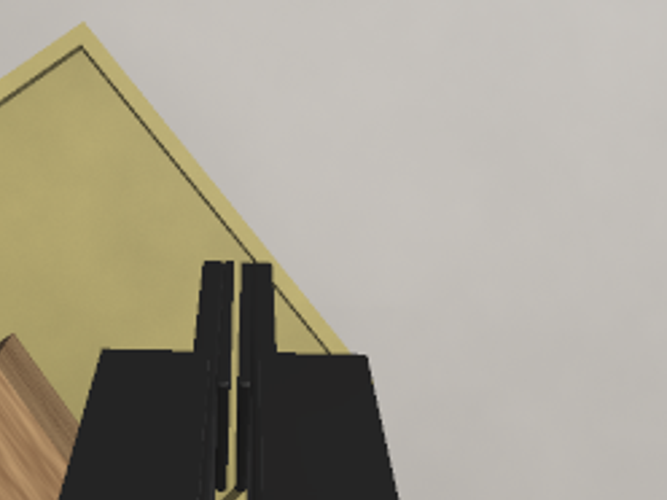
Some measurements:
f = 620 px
- the spot at pixel (x=654, y=409) vs the spot at pixel (x=100, y=197) nearer camera: spot at pixel (x=100, y=197)
- the spot at pixel (x=447, y=14) distance from lens (cm): 26.7
- distant one of the spot at pixel (x=609, y=245), the spot at pixel (x=52, y=490): spot at pixel (x=609, y=245)
- the spot at pixel (x=52, y=490) ↔ the spot at pixel (x=506, y=76) distance (cm): 23.5
- depth reading for the spot at pixel (x=135, y=119) (cm): 21.7
- Distance (the spot at pixel (x=135, y=119), the spot at pixel (x=447, y=14)) (cm): 14.2
